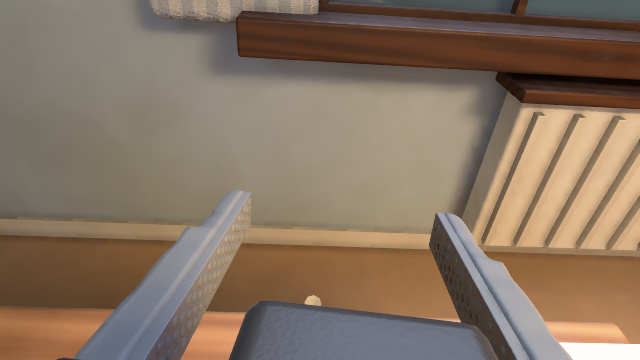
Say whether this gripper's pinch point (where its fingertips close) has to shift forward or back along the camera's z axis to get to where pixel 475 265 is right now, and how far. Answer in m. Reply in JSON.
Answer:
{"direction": "back", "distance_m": 0.044}

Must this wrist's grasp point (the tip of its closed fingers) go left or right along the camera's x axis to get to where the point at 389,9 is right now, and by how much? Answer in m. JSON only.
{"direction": "right", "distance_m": 0.182}

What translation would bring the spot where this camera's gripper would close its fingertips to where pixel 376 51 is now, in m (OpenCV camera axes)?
(0.136, -0.349, 0.795)

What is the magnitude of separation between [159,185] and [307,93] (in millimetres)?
695

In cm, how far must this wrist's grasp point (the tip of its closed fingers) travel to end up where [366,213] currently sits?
140.5

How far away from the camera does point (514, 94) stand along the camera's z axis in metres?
1.074

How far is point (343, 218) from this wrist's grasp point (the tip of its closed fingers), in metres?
1.412

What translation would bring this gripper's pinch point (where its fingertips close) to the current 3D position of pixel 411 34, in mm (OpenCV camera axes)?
(221, -384, 772)

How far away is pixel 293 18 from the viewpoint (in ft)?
3.062

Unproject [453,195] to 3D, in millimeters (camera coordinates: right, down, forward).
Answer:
(539, 63, 1508)

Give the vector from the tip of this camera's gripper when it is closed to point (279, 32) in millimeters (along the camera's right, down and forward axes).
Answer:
(-111, -386, 765)

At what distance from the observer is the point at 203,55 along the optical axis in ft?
3.865

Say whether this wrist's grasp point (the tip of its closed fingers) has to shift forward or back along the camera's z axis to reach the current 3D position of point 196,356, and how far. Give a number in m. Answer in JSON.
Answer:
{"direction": "forward", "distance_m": 0.264}

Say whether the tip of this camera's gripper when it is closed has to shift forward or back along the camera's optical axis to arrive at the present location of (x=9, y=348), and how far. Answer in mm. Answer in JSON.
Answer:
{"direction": "forward", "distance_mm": 258}

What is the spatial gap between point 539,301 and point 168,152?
1.528 m

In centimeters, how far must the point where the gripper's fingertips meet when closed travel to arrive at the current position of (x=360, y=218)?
141.9

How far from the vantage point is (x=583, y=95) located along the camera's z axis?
1028 mm

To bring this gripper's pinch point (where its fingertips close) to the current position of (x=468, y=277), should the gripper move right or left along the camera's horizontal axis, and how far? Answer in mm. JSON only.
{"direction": "right", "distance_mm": 38}

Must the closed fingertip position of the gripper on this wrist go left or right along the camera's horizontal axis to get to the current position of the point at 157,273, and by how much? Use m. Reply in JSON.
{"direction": "left", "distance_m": 0.054}

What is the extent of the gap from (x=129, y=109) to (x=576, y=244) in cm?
170.8
